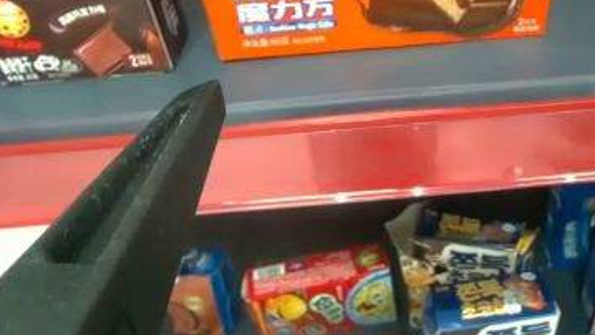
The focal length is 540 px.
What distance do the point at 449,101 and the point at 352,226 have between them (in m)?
0.41

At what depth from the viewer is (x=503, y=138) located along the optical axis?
0.779 ft

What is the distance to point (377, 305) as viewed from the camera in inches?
23.87

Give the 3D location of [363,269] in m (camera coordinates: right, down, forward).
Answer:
(0.073, 0.110, 0.585)

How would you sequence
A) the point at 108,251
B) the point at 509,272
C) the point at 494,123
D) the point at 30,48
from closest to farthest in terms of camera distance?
the point at 108,251, the point at 494,123, the point at 30,48, the point at 509,272

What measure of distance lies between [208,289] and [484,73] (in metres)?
0.45

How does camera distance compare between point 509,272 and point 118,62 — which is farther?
point 509,272

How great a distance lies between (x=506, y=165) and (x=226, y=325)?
476mm

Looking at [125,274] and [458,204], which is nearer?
[125,274]

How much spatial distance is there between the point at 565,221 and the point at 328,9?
0.46 m

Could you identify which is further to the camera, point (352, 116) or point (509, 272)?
point (509, 272)

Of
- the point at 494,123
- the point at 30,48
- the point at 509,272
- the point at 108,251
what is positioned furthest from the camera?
the point at 509,272

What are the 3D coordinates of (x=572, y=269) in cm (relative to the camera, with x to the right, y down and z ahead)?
(33.1, 12.5, 61.2)

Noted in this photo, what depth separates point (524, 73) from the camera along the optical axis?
0.24 metres

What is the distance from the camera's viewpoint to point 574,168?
242 mm

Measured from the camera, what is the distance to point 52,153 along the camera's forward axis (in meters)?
0.27

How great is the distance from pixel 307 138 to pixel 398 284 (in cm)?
40.3

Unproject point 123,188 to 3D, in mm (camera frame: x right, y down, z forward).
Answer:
(-29, 3, 99)

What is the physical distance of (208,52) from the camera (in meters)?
0.31

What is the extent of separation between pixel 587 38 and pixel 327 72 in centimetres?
13.8

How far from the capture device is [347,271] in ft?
1.94

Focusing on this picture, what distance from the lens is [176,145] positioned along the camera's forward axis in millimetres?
107

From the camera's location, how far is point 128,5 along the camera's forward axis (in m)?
0.27
